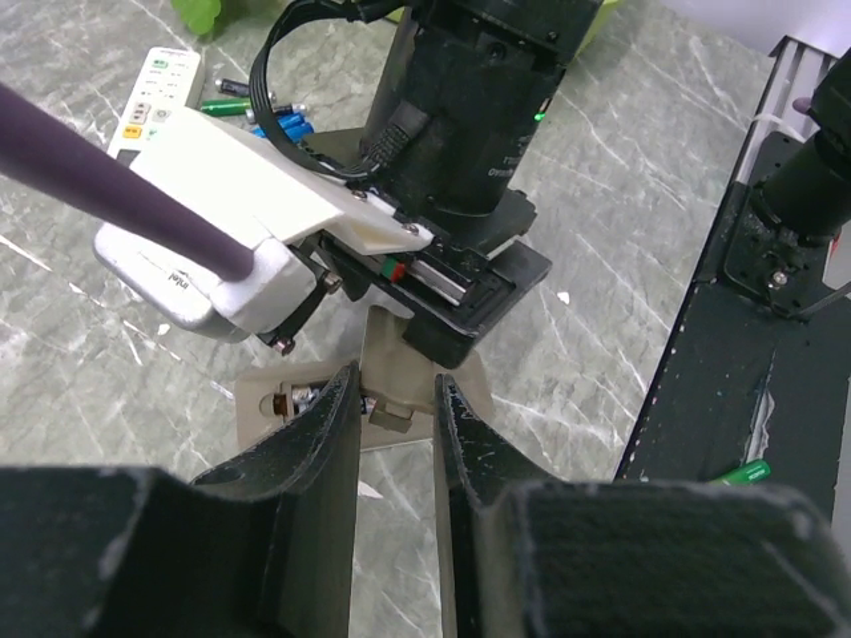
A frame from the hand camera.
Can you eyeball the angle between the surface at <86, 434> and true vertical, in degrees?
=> 90°
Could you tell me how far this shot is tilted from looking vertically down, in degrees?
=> 31°
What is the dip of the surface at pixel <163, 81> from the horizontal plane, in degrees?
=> 1°
